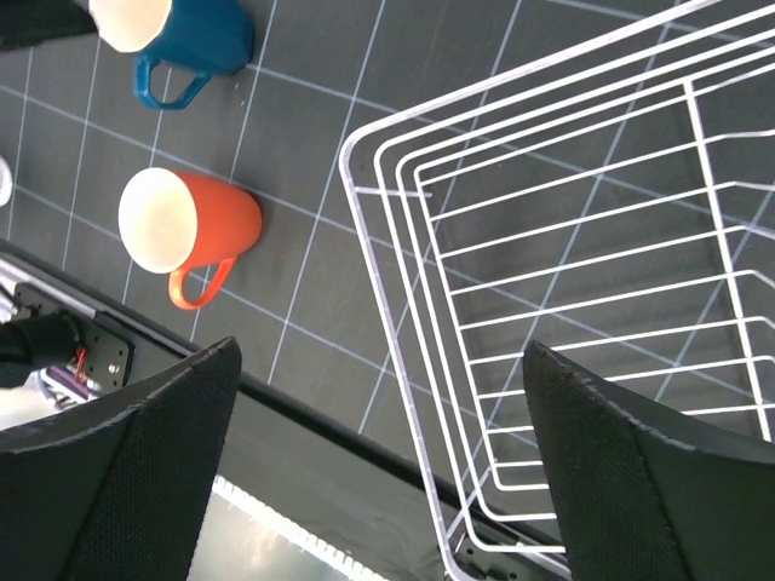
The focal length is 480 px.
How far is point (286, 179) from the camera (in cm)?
44.5
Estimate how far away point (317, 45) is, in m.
0.416
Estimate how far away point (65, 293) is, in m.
0.571
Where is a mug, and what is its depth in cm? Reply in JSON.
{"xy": [171, 205], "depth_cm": 40.9}
